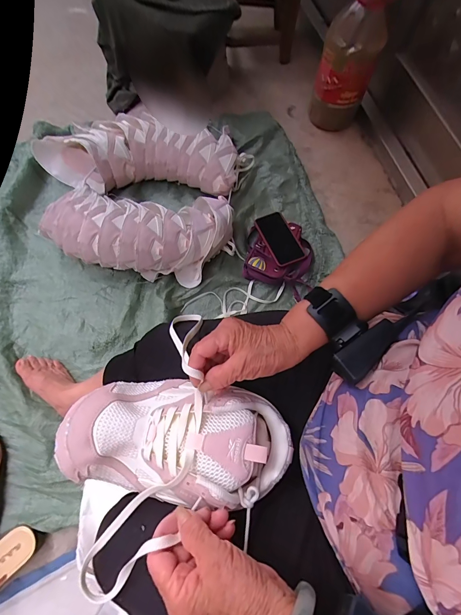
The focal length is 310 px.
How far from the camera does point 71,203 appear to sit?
0.712 m

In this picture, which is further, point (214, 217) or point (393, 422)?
point (214, 217)

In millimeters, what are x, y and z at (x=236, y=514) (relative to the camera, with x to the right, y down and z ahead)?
(6, 208, 309)

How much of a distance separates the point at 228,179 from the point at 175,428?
0.703 metres

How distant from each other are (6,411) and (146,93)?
1086 mm

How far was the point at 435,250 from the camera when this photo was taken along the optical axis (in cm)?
28.4

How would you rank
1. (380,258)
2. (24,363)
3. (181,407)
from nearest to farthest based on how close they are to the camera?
(380,258), (181,407), (24,363)

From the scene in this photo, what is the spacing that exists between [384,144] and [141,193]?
2.703 feet

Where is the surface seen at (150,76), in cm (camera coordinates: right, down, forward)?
(-25.9, -75.4, 100.6)

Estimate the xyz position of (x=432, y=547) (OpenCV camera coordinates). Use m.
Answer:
(0.124, 0.147, 0.189)

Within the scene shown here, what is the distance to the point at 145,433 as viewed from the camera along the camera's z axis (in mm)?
328

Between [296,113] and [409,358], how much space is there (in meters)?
1.059

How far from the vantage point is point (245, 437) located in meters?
0.316

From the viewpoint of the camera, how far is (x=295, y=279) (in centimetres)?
80.6

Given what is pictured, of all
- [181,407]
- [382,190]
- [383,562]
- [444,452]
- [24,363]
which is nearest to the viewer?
[444,452]

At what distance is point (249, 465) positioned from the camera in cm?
31.0

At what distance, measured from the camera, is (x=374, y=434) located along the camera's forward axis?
0.892 ft

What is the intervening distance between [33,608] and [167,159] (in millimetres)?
1005

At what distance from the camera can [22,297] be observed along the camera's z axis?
0.789 m

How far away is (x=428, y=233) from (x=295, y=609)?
32.1cm

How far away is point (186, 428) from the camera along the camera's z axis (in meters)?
0.325

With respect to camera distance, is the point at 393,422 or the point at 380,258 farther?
the point at 380,258

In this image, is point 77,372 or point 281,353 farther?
point 77,372
